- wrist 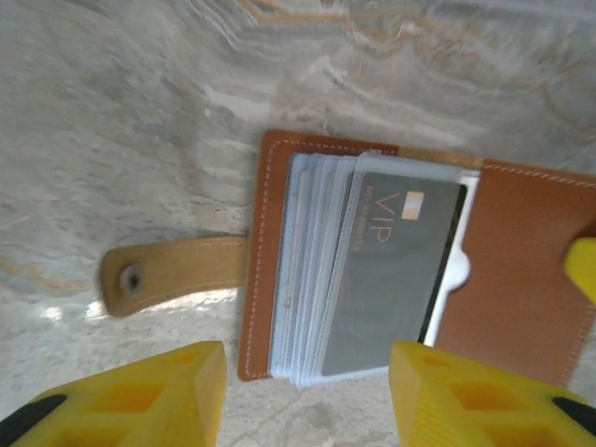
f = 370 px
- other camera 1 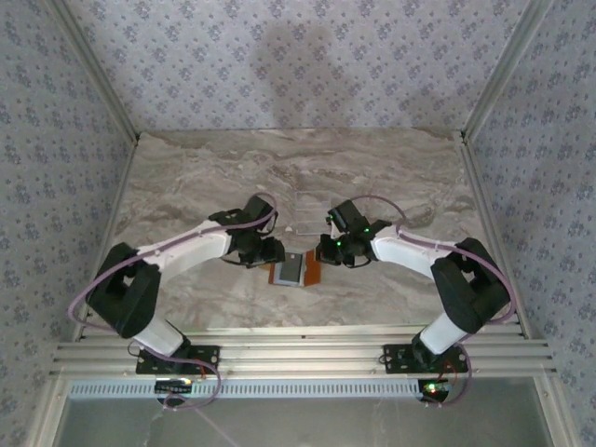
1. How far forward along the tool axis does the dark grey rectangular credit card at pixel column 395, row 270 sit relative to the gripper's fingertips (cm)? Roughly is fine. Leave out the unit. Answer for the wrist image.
6
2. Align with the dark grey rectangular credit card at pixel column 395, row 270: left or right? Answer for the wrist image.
right
